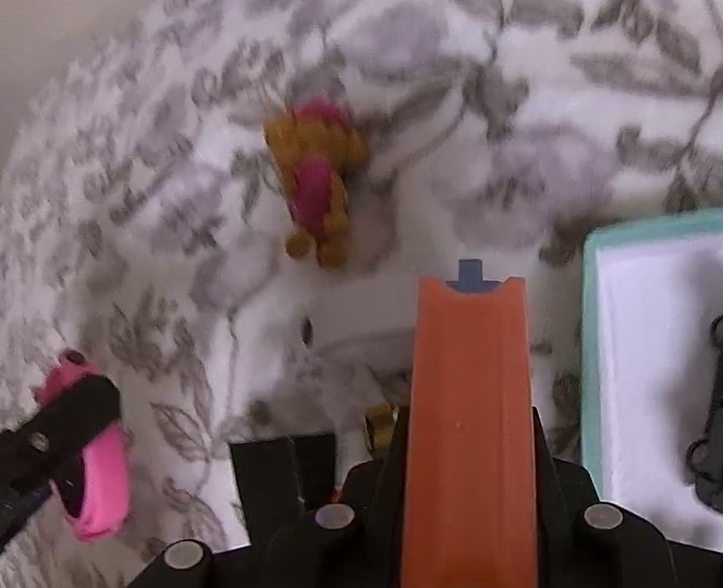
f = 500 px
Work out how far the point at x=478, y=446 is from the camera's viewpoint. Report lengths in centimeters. 8 cm
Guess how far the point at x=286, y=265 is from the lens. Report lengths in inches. 10 in
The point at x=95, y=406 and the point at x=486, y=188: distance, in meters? 0.17 m
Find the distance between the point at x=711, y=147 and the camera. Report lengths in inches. 6 in
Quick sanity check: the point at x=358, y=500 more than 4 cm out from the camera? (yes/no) yes
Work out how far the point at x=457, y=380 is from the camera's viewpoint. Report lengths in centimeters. 9 cm
